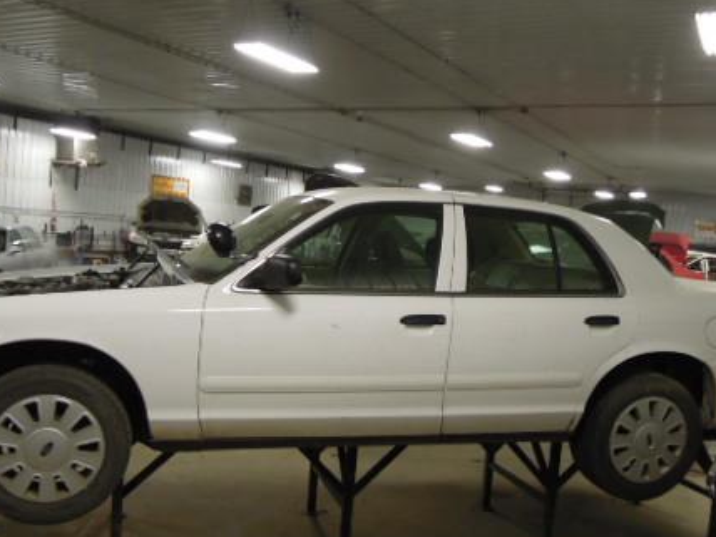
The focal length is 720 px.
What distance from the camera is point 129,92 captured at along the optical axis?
44.9 feet

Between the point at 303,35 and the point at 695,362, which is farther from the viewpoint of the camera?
the point at 303,35

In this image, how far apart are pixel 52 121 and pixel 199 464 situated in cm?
1428

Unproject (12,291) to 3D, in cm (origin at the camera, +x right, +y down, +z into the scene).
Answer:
(-146, 10, 299)

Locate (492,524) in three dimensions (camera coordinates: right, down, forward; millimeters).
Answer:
(762, 1450, 4050)

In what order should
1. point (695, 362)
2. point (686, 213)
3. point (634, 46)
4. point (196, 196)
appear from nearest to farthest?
point (695, 362), point (634, 46), point (196, 196), point (686, 213)

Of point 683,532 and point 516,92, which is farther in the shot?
point 516,92

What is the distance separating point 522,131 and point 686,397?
12.2m

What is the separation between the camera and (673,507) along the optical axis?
450 cm

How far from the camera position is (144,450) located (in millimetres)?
5040

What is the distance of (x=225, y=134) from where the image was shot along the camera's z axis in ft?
59.7

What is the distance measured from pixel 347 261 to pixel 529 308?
0.84 metres

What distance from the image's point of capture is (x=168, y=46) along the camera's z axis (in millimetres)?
10083

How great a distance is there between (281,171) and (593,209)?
1522 cm

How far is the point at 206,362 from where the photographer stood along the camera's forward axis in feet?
9.35

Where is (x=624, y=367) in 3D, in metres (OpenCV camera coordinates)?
(1.27, 0.47, 3.49)

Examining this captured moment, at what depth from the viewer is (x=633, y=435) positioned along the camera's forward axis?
345 centimetres

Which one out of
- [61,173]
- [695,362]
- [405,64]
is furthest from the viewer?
[61,173]

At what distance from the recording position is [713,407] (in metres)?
3.61

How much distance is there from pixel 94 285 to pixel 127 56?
8.74 meters

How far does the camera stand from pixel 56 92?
14251 mm

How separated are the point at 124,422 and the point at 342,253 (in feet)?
3.84
